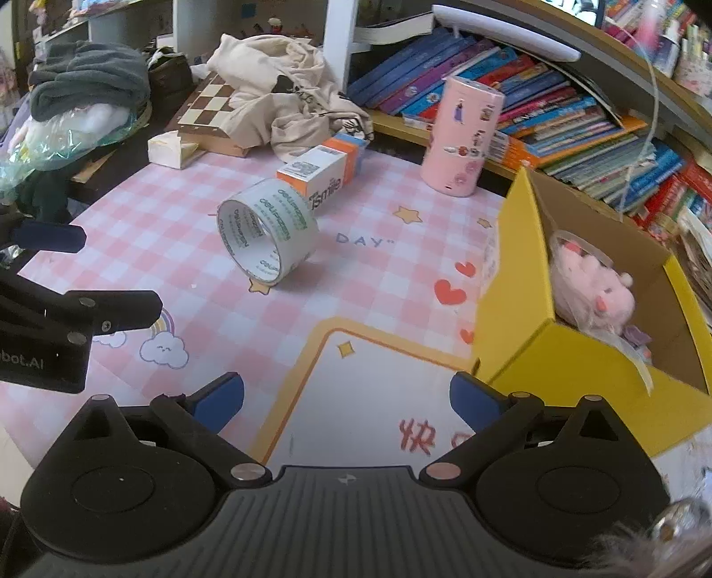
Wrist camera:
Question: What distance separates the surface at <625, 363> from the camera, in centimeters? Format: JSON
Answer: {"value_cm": 14.0}

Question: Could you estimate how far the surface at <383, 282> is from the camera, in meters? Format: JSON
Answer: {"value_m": 0.318}

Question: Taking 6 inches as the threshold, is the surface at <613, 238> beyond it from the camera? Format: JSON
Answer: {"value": true}

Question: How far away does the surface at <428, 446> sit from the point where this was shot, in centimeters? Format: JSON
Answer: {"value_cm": 21.7}

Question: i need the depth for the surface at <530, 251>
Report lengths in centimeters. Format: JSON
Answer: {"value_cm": 20.7}

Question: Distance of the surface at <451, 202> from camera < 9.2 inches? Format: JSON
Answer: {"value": false}

